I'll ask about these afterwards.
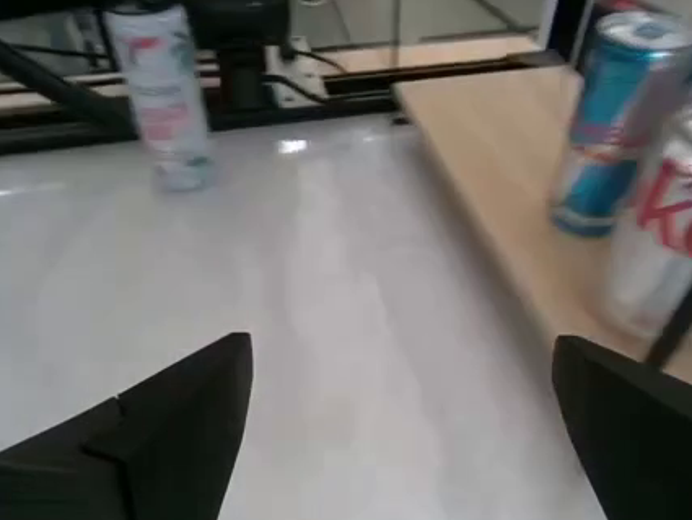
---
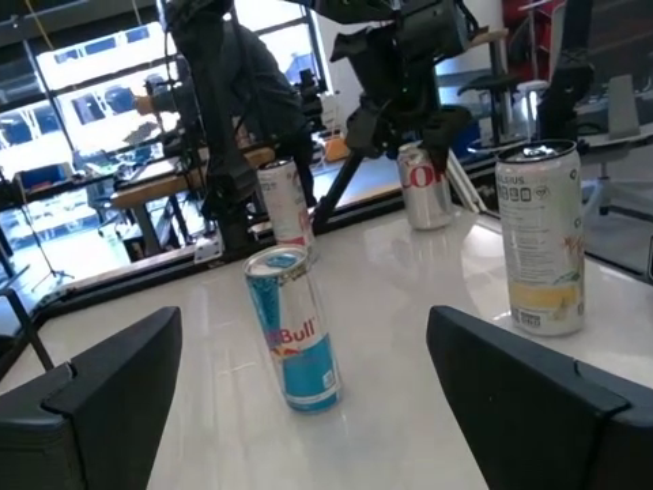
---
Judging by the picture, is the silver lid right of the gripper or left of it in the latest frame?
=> right
